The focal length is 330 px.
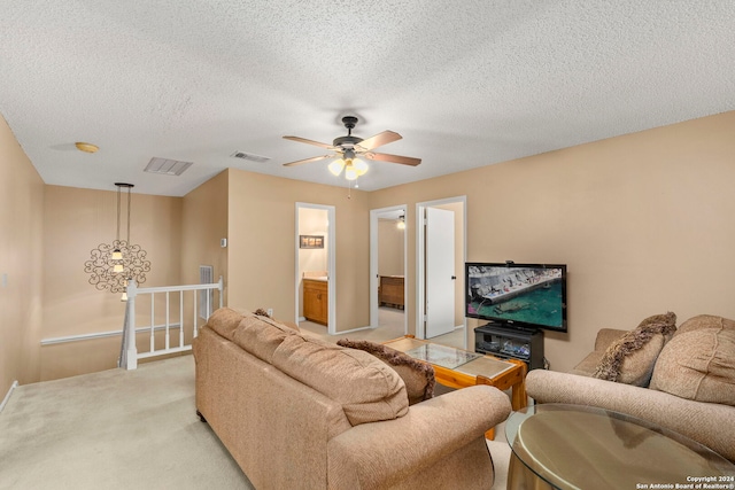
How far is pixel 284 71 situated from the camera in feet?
6.73

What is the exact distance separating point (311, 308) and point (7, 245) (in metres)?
4.20

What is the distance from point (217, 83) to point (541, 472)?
2688mm

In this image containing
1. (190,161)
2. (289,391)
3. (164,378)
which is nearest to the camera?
(289,391)

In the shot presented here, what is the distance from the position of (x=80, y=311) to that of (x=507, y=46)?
287 inches

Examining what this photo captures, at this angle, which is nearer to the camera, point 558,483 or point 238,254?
point 558,483

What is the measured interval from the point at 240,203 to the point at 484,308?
3.37m

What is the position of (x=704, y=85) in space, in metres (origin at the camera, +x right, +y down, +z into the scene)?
(2.27, -1.08, 2.23)

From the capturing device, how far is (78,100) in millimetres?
2422

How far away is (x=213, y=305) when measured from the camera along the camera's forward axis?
465cm

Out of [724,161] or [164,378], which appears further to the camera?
[164,378]

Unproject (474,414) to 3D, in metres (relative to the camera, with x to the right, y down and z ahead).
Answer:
(0.49, 0.78, 1.53)

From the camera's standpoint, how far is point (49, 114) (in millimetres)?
2643

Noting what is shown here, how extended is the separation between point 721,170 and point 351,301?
457 cm

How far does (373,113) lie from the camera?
266cm

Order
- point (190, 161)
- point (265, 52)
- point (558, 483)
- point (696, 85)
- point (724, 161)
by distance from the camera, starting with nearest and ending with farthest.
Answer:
point (558, 483) < point (265, 52) < point (696, 85) < point (724, 161) < point (190, 161)

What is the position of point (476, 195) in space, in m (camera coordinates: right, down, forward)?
(1.43, -0.65, 4.37)

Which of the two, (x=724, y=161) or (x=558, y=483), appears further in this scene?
(x=724, y=161)

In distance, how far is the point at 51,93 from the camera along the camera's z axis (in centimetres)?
231

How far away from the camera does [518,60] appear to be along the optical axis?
1956 mm

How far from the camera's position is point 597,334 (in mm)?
3100

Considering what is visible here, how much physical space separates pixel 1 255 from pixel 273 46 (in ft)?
9.50

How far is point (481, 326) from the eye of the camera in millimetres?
4008
